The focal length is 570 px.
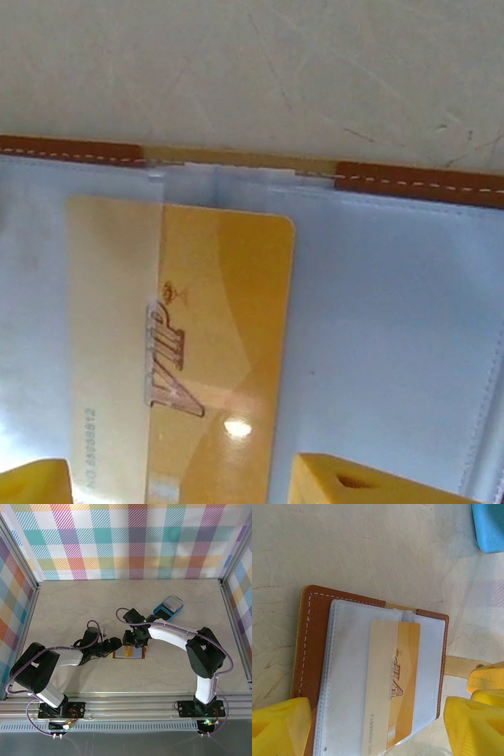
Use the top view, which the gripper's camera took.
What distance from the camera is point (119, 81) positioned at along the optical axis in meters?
0.131

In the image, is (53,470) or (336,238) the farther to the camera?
(336,238)

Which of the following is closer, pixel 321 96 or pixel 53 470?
pixel 53 470

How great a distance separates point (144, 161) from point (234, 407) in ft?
0.203

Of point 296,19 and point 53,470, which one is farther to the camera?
point 296,19

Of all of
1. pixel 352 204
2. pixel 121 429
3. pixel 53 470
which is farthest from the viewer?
pixel 121 429

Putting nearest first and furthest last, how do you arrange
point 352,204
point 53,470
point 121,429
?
point 53,470
point 352,204
point 121,429

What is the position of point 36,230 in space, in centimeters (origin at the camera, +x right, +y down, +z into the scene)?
(-5.4, -0.6, 13.6)

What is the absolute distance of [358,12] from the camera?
119mm

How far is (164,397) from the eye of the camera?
0.136 metres

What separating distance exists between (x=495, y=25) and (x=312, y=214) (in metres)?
0.049

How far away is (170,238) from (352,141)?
0.045 metres

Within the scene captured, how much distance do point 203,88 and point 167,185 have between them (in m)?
0.023

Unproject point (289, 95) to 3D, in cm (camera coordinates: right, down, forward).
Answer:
(0.8, -3.4, 12.5)

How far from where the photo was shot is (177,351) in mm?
132

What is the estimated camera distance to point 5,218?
0.460ft

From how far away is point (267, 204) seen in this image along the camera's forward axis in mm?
124

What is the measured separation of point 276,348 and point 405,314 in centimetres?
2.8

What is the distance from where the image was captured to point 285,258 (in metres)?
0.124

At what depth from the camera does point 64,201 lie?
134 mm

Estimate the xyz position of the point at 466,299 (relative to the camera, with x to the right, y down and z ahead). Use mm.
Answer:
(42, 10, 119)

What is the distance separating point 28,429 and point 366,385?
91 mm

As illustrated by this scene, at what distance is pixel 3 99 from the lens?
137 mm
